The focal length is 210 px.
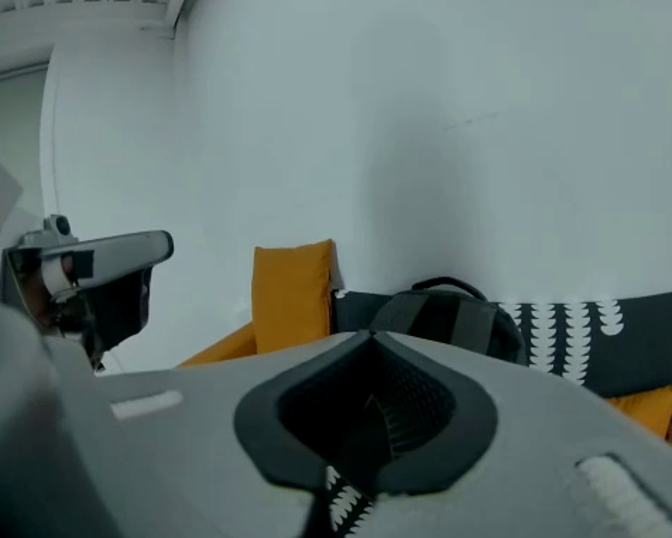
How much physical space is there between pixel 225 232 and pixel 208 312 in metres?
0.705

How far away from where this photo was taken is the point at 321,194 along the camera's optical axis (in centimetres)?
57.8

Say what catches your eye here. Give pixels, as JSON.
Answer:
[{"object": "backpack", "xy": [456, 309]}]

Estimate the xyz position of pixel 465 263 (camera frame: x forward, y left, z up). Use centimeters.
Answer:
(39.0, -26.5, 0.5)

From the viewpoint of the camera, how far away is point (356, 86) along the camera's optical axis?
37.2 centimetres

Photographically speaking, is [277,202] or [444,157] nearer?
[444,157]

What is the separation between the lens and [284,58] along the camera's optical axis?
1.510 ft

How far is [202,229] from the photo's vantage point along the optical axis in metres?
1.395

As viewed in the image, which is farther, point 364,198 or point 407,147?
point 364,198

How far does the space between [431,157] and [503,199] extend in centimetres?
15.9

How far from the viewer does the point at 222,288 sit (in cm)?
154.5

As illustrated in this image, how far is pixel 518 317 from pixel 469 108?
410 mm

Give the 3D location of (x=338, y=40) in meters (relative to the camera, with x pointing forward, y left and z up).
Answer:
(0.340, 0.022, 0.542)

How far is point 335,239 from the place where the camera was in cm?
61.5

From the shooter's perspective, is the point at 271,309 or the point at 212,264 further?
the point at 212,264

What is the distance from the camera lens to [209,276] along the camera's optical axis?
147.4cm

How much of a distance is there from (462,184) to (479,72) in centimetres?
20.9

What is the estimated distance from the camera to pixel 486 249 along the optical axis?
0.348 meters
